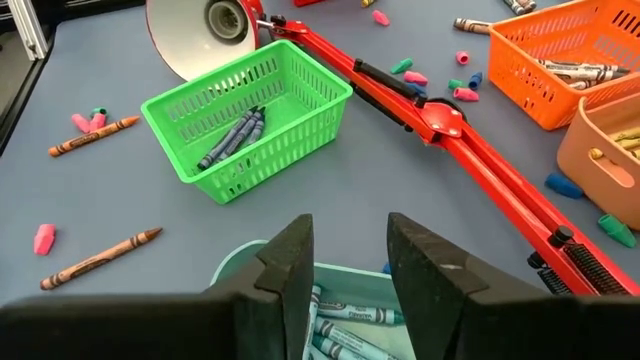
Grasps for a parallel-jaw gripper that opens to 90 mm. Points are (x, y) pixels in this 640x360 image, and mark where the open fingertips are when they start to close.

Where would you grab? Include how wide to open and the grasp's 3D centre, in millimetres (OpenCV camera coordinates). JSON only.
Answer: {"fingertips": [[30, 241], [65, 241]], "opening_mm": 32, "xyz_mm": [-226, 50, 269]}

